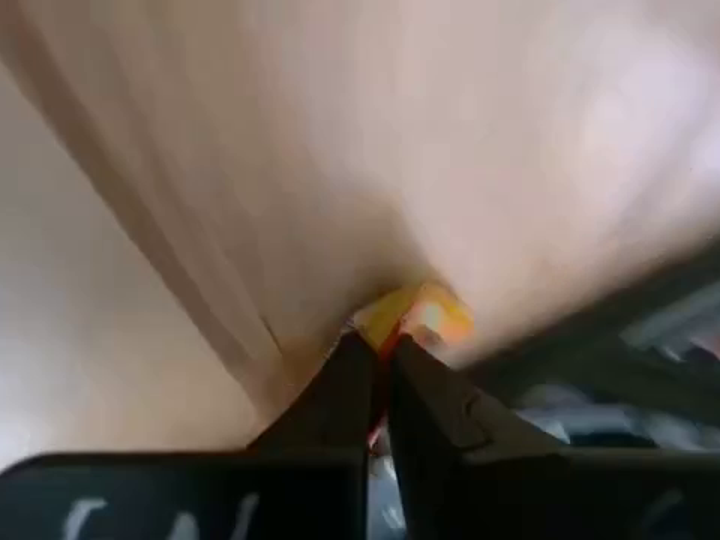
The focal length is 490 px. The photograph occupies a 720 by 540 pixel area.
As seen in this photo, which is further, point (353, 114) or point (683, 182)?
point (683, 182)

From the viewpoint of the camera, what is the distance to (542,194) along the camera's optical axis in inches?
4.85

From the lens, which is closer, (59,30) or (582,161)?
(59,30)

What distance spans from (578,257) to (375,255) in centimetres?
8.7

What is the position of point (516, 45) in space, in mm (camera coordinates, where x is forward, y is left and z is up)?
(84, -26, 38)

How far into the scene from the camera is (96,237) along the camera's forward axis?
73 millimetres

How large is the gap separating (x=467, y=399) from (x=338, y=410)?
1.9cm

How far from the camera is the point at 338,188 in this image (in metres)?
0.09

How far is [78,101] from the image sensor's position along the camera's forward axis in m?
0.06

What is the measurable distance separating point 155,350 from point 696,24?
0.426 ft

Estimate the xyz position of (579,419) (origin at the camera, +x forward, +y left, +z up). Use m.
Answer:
(0.190, -0.084, -0.057)

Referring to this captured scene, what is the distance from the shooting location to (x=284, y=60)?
0.218 ft

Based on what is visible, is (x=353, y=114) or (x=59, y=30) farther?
(x=353, y=114)

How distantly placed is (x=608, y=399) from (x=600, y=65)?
0.458 ft

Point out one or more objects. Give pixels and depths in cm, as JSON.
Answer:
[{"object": "orange tea sachet", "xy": [413, 317], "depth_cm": 11.4}]

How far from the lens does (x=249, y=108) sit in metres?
0.07

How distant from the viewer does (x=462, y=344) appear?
0.569 ft

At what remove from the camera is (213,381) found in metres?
0.12
